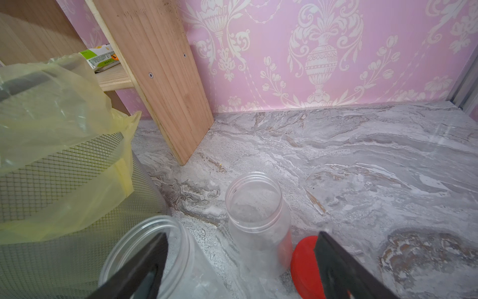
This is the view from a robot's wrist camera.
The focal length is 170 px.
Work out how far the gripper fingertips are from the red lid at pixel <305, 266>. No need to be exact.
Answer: Roughly 16 cm.
